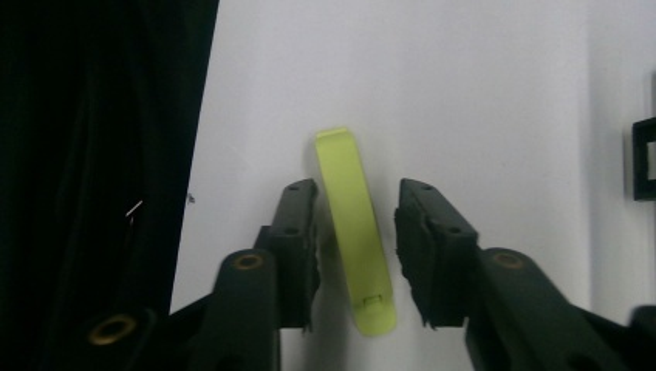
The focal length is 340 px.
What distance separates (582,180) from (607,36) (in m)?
0.056

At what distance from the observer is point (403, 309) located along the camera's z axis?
0.112 meters

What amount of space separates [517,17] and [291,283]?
127 millimetres

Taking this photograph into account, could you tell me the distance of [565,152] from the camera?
0.118 meters

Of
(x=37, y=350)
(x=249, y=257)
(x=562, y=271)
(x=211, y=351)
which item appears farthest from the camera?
(x=37, y=350)

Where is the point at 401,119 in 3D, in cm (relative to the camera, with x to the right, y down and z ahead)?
(2.6, -2.3, 12.0)

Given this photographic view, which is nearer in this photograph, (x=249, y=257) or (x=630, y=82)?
(x=249, y=257)

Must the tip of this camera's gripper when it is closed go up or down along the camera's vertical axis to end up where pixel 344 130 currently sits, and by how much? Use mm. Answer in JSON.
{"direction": "up", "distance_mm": 26}

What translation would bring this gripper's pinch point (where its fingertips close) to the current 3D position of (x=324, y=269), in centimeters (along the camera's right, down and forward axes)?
(-1.0, 2.2, 0.1)

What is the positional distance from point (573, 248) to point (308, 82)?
0.108m

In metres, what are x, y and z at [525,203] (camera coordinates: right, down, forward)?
(0.069, 0.006, 0.116)

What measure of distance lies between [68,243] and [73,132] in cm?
5.0

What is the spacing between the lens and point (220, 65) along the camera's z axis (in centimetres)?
12.2

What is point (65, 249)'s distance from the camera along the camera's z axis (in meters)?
0.145

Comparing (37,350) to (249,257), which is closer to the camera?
(249,257)

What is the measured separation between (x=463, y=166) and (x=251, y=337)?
0.310ft

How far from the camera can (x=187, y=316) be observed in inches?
2.42

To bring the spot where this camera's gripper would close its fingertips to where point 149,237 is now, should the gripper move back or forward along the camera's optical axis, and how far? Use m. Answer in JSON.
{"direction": "forward", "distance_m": 0.059}

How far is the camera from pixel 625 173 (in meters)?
0.117

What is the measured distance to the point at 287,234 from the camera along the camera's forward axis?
0.232ft

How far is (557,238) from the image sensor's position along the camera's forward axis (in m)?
0.114

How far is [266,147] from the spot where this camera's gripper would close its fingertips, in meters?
0.036

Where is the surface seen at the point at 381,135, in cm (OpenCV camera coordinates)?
(1.9, -1.8, 11.9)

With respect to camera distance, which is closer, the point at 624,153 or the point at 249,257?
the point at 249,257

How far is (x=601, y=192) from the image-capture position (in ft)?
0.382

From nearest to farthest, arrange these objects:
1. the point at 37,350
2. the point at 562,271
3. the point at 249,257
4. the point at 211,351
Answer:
the point at 211,351 → the point at 249,257 → the point at 562,271 → the point at 37,350

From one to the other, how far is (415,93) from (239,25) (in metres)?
0.070
